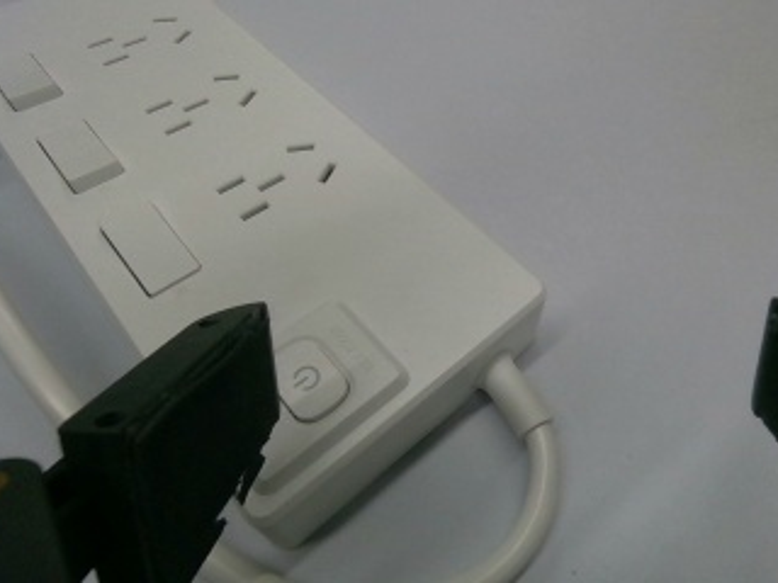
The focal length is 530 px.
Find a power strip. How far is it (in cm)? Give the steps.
Pixel: (224, 200)
Edges: (104, 300), (331, 105)
Span in pixels = sqrt((331 - 104)^2 + (300 - 105)^2) = 299 px
Real span: about 8.7 cm
Distance from the camera = focal length * real span / span in pixels = 530 * 8.7 / 299 = 15.4 cm
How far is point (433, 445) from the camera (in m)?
0.136
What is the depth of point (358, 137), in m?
0.162
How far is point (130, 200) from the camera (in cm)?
14.3
